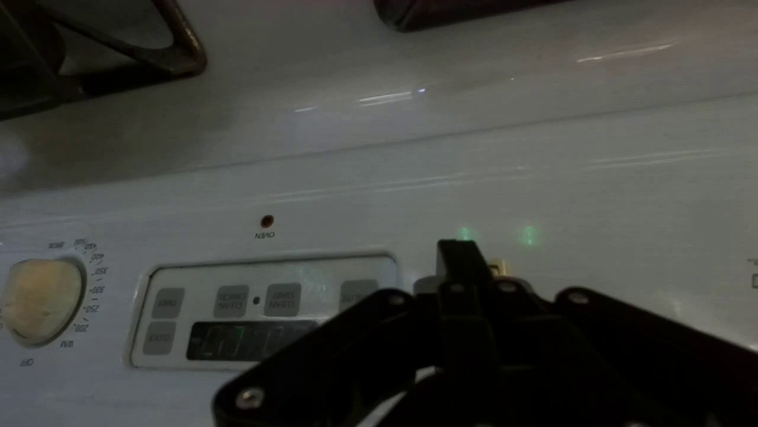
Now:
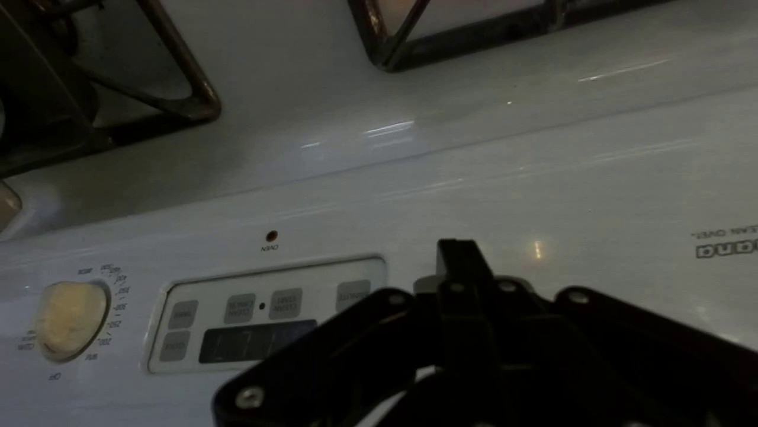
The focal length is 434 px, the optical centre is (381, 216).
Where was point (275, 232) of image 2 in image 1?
[270, 217]
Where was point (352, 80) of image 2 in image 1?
[356, 38]
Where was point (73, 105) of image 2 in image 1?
[34, 53]
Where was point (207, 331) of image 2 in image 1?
[195, 323]
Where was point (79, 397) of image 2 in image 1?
[54, 388]
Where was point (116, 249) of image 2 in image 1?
[90, 223]
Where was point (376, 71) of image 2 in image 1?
[385, 29]
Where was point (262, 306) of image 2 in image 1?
[256, 300]
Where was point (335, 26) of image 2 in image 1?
out of view
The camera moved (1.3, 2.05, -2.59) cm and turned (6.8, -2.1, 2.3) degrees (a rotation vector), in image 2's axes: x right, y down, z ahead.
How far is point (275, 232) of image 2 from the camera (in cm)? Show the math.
In image 1: (270, 217)
Lens distortion: small
Corrected for the turn = (270, 217) rotated by (-6.8, 2.1, -2.3) degrees = (287, 273)
Disparity in y = 273 - 232 = 41 px
Pixels from centre = 273 - 216 = 57 px
Depth = (focal length * move down - pixels from centre * move ahead) / disparity = (434 * 2.05 - 57 * (-2.59)) / 41 = (889.7 - (-147.63)) / 41 = 1037.33 / 41 = 25.3 cm
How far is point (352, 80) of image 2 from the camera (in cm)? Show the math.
In image 1: (356, 38)
Lens distortion: small
Corrected for the turn = (356, 38) rotated by (-6.8, 2.1, -2.3) degrees = (367, 97)
Disparity in y = 97 - 80 = 17 px
Pixels from centre = 97 - 216 = -119 px
Depth = (focal length * move down - pixels from centre * move ahead) / disparity = (434 * 2.05 - (-119) * (-2.59)) / 17 = (889.7 - 308.21) / 17 = 581.49 / 17 = 34.2 cm
